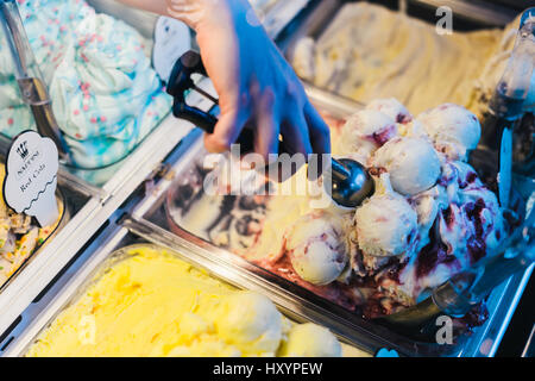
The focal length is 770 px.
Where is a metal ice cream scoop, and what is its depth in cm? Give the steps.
Location: (338, 169)
Edges: (169, 79), (369, 195)
Apparent size = √((369 - 169)² + (195 - 79)²) = 231 px
Physical size ≈ 19.5 cm
Depth = focal length × physical size / apparent size = 770 × 19.5 / 231 = 65.0 cm
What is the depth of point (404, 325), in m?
0.683
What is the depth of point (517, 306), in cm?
76.2
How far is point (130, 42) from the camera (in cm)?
80.9
